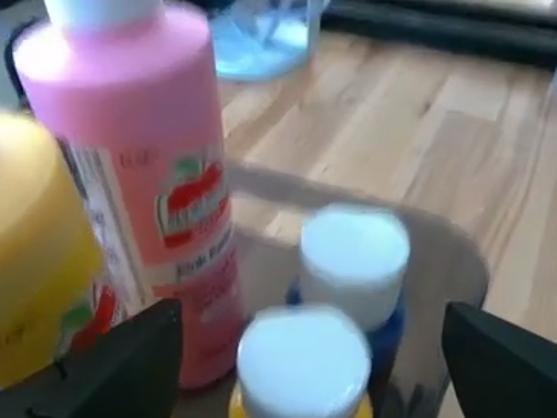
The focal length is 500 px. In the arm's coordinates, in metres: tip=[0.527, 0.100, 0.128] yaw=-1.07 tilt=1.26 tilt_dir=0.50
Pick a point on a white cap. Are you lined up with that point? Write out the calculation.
White cap: pixel (303, 349)
Spot straight below the gripper: (316, 332)
Offset right in the picture ≈ -0.004 m
Offset up in the picture ≈ -0.007 m
Picture right, in the arm's axes = (cos(yaw), sin(yaw)) = (cos(-1.07), sin(-1.07)) = (0.480, -0.877)
Picture up, in the arm's axes = (-sin(yaw), cos(yaw)) = (0.877, 0.480)
Move = offset right × picture right + offset up × picture up = -0.004 × (0.480, -0.877) + (-0.007) × (0.877, 0.480) = (-0.008, 0.000) m
Target = tip + move = (0.527, 0.100) + (-0.008, 0.000) = (0.519, 0.100) m
Length of the move = √((-0.008)² + 0.000²) = 0.008 m
Lined up (within 0.02 m)? 0.008 < 0.02, so yes
